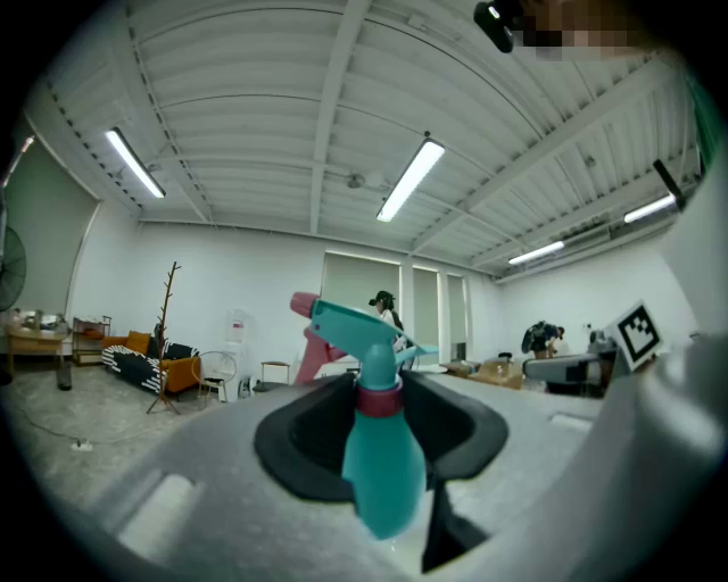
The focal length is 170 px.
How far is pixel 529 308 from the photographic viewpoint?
3.435 m

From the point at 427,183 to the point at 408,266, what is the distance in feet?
5.803

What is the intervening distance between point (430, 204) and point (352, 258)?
1614mm

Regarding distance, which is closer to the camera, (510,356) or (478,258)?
(510,356)

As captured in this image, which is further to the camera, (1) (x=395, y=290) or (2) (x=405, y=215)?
(1) (x=395, y=290)

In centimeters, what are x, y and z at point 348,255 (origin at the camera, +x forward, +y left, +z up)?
(307.3, 40.9, 56.6)

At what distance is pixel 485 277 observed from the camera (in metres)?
4.200

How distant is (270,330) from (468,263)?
419.5cm

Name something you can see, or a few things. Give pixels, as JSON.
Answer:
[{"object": "bottle", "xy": [382, 459]}]

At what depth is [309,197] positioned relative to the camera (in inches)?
82.91

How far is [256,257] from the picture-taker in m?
2.451

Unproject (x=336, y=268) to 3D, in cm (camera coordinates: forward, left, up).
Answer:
(294.9, 61.0, 30.5)

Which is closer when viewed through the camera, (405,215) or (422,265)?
(405,215)

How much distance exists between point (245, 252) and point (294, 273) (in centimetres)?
88.7

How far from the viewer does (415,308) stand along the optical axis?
3326 mm

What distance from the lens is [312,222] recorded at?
2.325 m

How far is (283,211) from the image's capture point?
7.787ft

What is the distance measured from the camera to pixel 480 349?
3.618 metres
